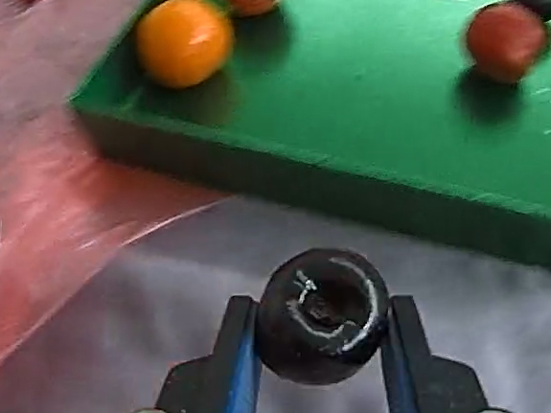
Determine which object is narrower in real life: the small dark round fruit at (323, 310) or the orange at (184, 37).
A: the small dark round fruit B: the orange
A
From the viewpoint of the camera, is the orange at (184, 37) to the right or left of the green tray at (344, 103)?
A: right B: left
B
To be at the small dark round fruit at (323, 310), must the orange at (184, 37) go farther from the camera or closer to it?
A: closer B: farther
A
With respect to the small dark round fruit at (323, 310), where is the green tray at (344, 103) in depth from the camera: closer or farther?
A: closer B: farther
B
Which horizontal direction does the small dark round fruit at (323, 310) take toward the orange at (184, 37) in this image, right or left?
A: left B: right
A
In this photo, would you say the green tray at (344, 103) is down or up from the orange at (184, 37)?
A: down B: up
A
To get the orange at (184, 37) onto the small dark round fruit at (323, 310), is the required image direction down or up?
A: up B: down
B
